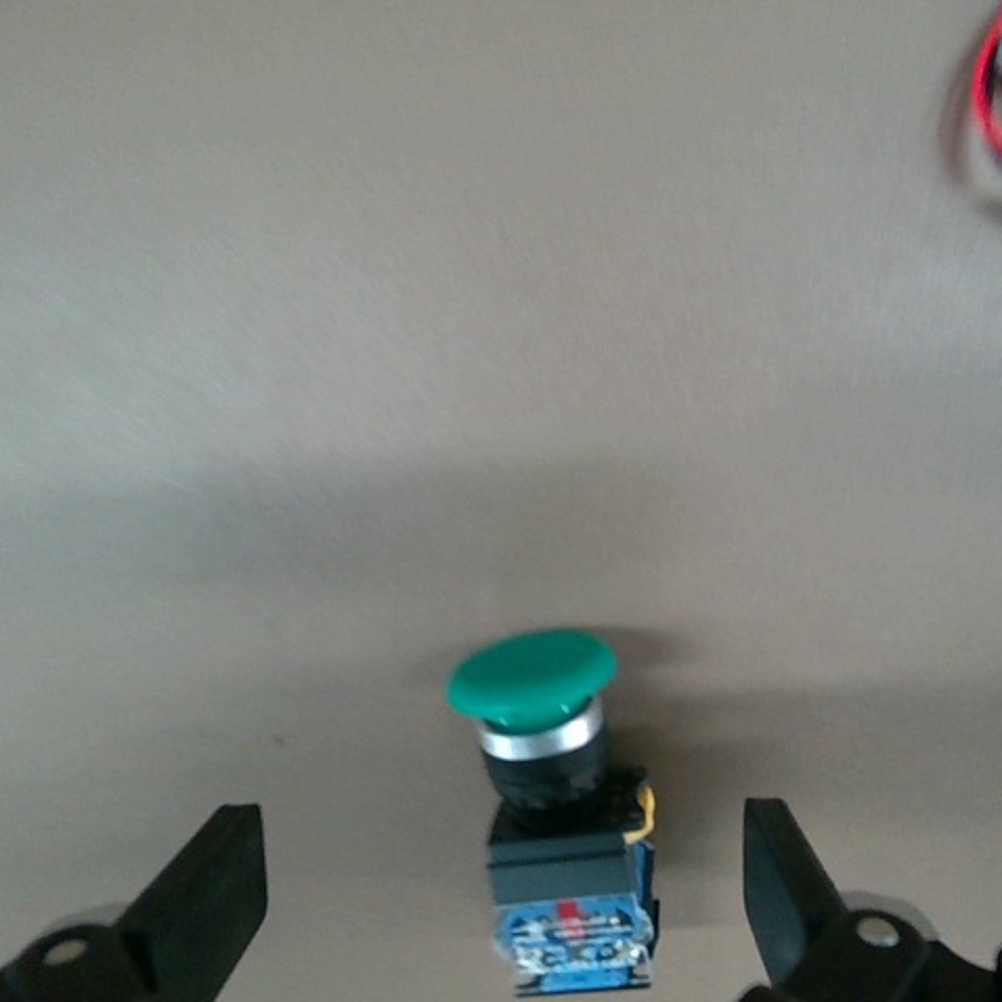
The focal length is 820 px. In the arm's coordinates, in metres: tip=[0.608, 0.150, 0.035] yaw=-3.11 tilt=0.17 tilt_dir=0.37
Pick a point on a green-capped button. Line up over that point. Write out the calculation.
Green-capped button: at (527, 682)
Going straight down, the gripper lands at: (526, 778)
Error right in the picture ≈ 0.000 m
Error up in the picture ≈ 0.021 m
Picture right, in the arm's axes = (cos(yaw), sin(yaw)) = (cos(-3.11), sin(-3.11)) = (-1.000, -0.032)
Picture up, in the arm's axes = (-sin(yaw), cos(yaw)) = (0.032, -1.000)
Move = error right × picture right + error up × picture up = 0.000 × (-1.000, -0.032) + 0.021 × (0.032, -1.000) = (0.001, -0.021) m
New position = tip + move = (0.608, 0.150) + (0.001, -0.021) = (0.609, 0.129) m
Length of the move = √(0.001² + (-0.021)²) = 0.021 m
Lined up before the move (within 0.02 m)? 0.021 ≥ 0.02, so no
